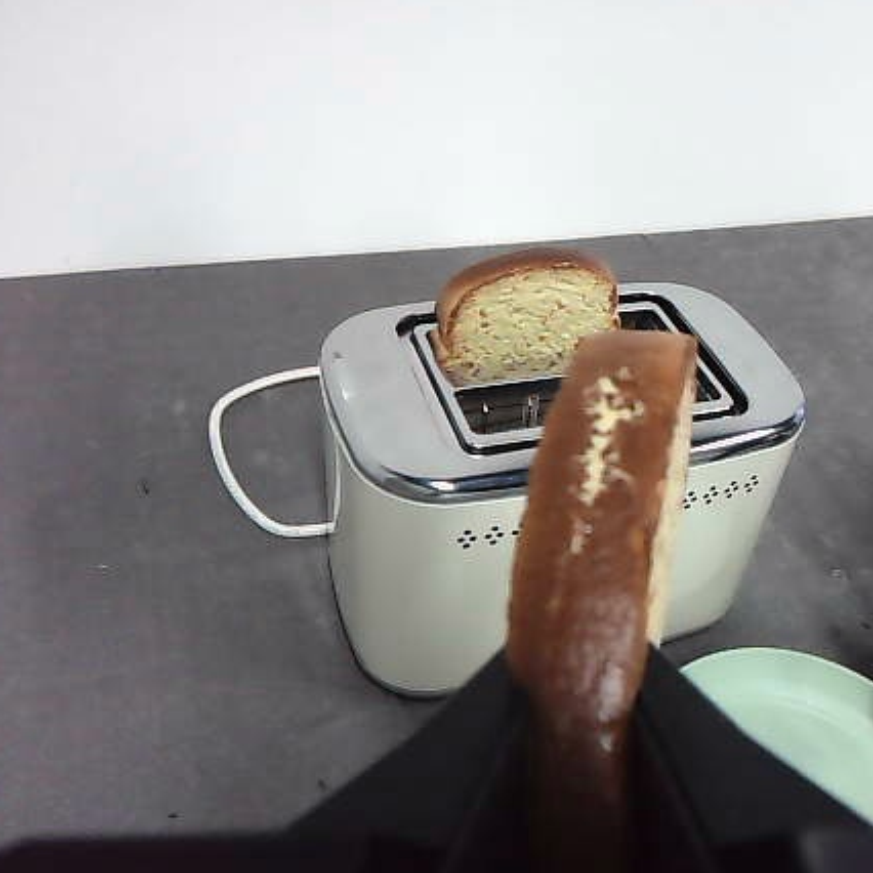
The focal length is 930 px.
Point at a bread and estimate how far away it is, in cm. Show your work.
Position in the image: (517, 310)
Edge pixels: (440, 325), (615, 303)
Size in pixels = sqrt((615 - 440)^2 + (325 - 303)^2) = 176 px
Real size ≈ 9.5 cm
Depth = focal length * real size / size in pixels = 930 * 9.5 / 176 = 50.2 cm
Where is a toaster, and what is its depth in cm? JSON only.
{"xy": [427, 455], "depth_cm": 42.8}
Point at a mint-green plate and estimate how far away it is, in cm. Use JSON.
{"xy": [814, 712], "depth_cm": 55.5}
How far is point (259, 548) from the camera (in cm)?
60.3
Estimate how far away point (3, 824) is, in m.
0.455
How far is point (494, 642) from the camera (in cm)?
50.0
